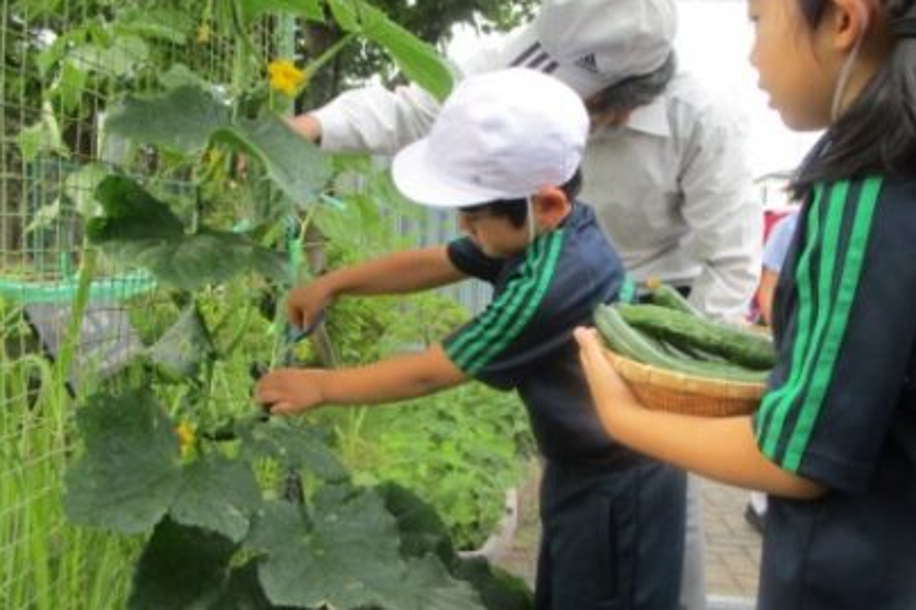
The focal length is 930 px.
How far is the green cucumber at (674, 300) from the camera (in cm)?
149.8
